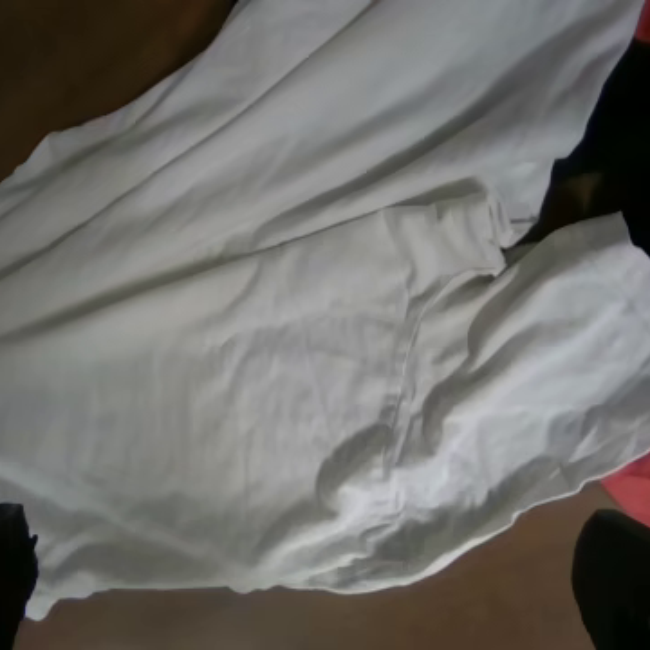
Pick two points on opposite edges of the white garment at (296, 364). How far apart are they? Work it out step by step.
Actual size ≈ 36.9 cm
Opposite edges: (151, 90), (411, 580)
Size in pixels = sqrt((411 - 151)^2 + (580 - 90)^2) = 555 px
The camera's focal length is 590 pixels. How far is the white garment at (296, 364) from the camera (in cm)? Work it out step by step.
Depth = focal length * actual size / size in pixels = 590 * 36.9 / 555 = 39.2 cm
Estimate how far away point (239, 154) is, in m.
0.37
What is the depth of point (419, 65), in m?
0.33
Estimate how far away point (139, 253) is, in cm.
40.0
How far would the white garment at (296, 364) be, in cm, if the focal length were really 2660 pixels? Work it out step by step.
Depth = focal length * actual size / size in pixels = 2660 * 36.9 / 555 = 176.9 cm
